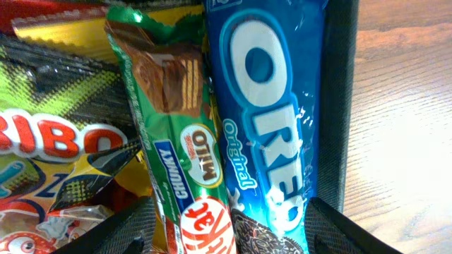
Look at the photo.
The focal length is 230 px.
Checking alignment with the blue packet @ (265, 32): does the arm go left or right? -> right
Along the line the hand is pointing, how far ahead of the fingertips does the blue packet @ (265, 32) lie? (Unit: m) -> 0.012
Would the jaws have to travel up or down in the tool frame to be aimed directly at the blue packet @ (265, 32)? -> up
